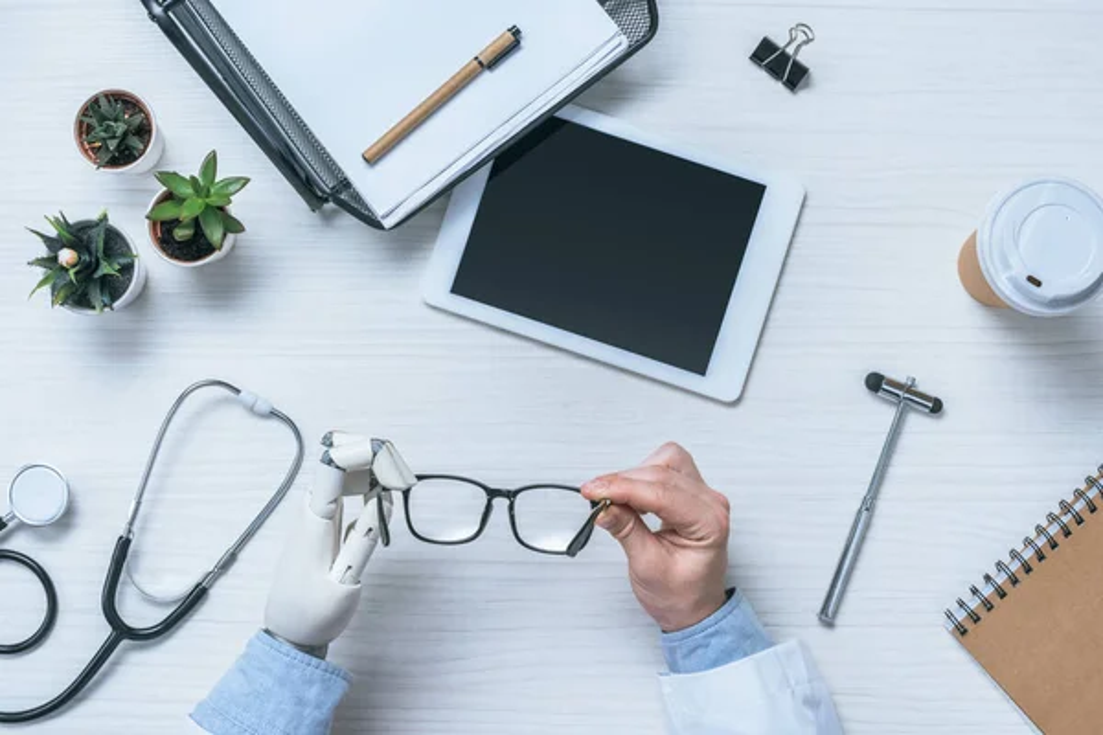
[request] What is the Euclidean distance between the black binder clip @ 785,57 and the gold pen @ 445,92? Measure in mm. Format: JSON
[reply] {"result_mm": 245}
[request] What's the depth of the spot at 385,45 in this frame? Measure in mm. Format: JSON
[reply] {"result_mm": 1106}
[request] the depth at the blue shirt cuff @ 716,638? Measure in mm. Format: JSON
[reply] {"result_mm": 1081}
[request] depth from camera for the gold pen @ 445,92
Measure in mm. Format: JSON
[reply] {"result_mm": 1099}
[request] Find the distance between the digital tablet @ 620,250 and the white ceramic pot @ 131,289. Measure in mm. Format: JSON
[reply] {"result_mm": 341}
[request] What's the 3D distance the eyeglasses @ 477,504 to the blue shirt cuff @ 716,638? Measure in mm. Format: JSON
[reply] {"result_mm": 191}
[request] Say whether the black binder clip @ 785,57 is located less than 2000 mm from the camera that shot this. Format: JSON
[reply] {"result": true}
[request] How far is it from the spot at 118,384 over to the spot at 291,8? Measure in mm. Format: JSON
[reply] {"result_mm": 291}
